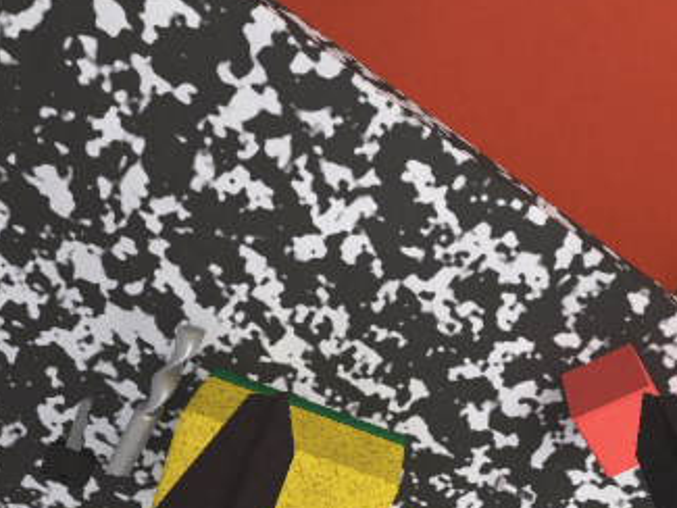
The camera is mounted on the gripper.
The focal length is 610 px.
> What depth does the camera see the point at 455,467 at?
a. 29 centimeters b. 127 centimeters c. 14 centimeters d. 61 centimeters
a
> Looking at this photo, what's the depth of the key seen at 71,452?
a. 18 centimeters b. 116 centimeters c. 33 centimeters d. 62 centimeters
c
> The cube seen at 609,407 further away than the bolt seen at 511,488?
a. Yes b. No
b
